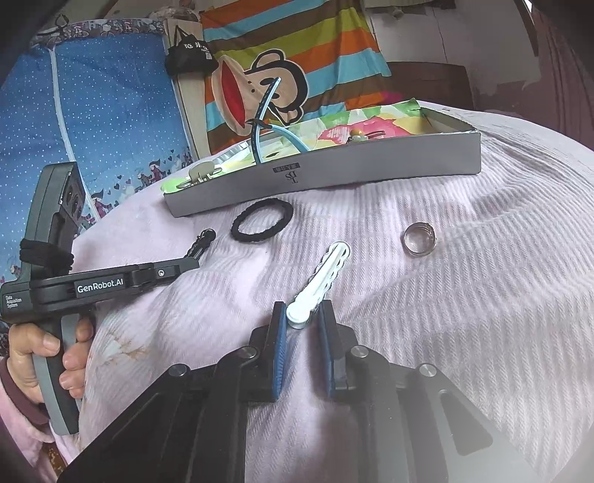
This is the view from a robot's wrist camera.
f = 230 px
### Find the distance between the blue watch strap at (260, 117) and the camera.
17.3 centimeters.

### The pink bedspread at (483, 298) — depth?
6.2 centimeters.

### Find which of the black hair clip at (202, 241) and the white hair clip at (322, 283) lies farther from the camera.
The black hair clip.

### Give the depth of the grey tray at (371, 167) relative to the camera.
16.0 centimeters.

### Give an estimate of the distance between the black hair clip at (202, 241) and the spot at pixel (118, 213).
20.6 centimeters.

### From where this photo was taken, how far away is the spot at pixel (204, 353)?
9.3 centimeters.

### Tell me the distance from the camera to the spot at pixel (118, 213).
26.7 centimeters.

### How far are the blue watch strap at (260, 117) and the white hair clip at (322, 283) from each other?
15.2 centimeters.

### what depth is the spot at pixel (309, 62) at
118.8 centimeters.

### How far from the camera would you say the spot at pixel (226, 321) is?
11.1 centimeters.

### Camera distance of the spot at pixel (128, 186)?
79.6 centimeters.

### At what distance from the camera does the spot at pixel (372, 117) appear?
31.9 centimeters.

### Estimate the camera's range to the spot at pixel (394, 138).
13.8 centimeters.

